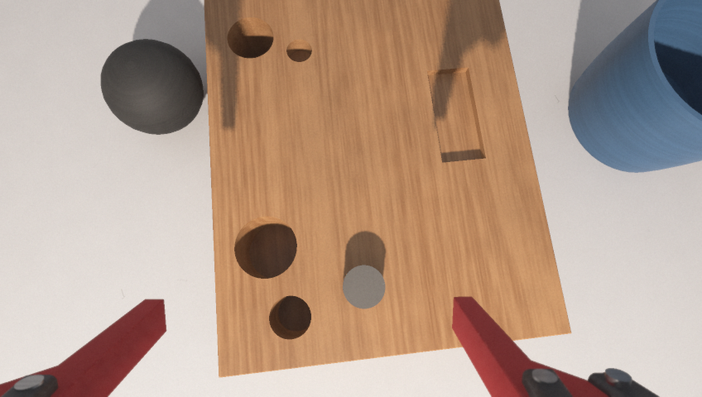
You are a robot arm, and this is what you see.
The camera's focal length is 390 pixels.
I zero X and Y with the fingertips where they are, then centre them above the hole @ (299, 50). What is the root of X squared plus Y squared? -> 138 millimeters.
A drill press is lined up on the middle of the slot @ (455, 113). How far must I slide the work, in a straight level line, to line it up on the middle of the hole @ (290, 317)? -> 138 millimeters.
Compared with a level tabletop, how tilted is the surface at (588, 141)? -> 81 deg.
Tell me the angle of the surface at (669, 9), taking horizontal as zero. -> 89 deg.
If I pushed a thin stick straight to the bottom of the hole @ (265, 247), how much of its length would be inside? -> 34 millimeters.
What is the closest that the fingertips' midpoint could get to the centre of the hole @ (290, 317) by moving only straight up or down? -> 16 millimeters.
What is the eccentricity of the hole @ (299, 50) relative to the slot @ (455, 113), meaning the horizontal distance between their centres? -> 94 millimeters.
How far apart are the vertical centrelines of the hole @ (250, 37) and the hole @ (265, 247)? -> 119 millimeters.
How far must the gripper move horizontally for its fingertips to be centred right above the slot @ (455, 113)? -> 124 millimeters.
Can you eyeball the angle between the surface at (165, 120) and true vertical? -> 14 deg.
